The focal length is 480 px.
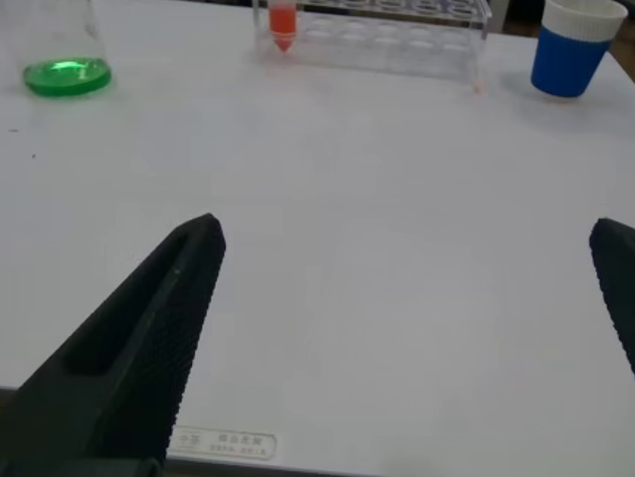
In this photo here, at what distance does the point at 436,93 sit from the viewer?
48.8 centimetres

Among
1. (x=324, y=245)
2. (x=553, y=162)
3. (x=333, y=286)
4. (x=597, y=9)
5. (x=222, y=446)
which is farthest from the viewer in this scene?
(x=597, y=9)

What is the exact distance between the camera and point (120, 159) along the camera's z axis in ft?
1.29

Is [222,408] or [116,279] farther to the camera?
[116,279]

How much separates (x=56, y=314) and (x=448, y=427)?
0.22 meters

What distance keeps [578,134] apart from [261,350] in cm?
36.9

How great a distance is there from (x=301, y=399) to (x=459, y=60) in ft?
1.37

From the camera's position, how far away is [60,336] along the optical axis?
268 mm

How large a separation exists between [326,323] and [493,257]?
127 millimetres

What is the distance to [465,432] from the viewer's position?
225 mm

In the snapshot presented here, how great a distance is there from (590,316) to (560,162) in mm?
176

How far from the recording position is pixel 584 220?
34.3 cm

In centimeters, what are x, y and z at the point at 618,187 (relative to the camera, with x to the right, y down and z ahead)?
(25.2, -4.4, 37.4)

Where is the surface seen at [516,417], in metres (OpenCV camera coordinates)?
(0.102, 0.091, 0.230)

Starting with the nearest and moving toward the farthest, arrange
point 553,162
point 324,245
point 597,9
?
1. point 324,245
2. point 553,162
3. point 597,9

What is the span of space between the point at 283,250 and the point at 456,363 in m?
0.13

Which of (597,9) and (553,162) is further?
(597,9)

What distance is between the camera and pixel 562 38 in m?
0.44

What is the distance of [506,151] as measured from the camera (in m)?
0.41

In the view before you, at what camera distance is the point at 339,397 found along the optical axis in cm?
24.0

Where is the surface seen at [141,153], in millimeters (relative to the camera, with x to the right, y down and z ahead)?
(-138, -67, 399)

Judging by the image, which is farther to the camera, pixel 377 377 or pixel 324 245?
pixel 324 245

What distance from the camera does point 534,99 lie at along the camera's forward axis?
1.590 feet
